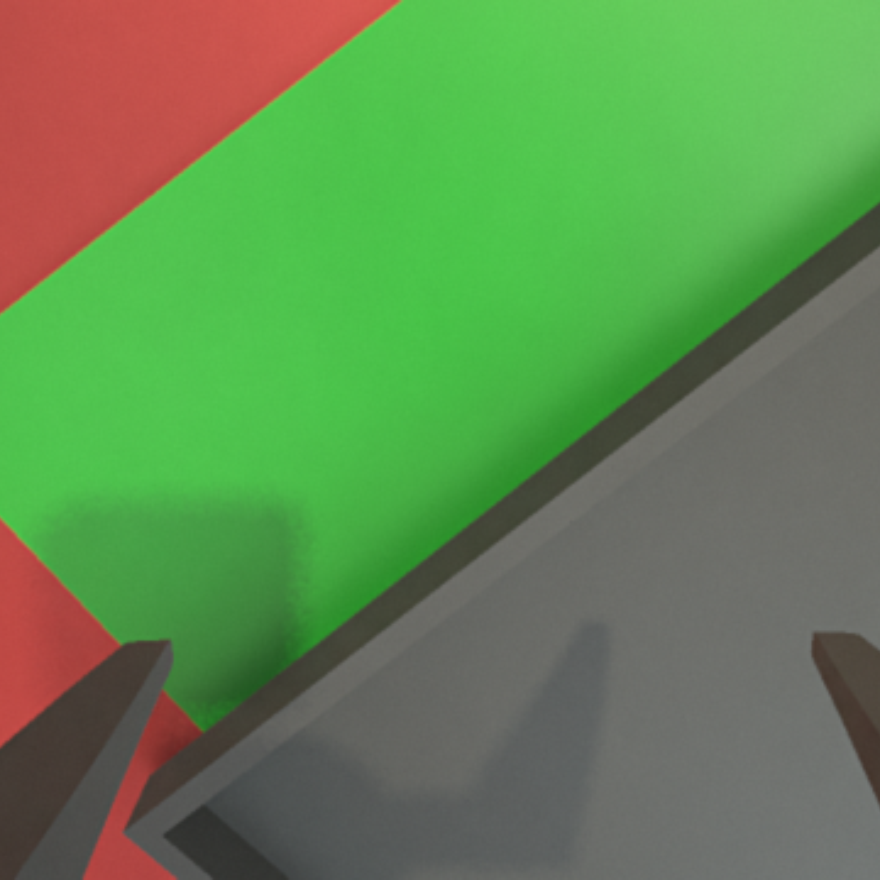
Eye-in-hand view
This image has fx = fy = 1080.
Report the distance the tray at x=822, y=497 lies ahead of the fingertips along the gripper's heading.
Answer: 9.0 centimetres along the approach axis.
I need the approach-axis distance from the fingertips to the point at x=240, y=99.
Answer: 9.5 centimetres ahead.
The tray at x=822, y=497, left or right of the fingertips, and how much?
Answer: It's 7.4 centimetres right.
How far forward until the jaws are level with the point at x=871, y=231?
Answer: 8.2 centimetres or so.
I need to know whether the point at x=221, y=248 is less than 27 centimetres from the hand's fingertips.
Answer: yes
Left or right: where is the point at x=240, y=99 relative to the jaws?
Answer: I'm going with left.
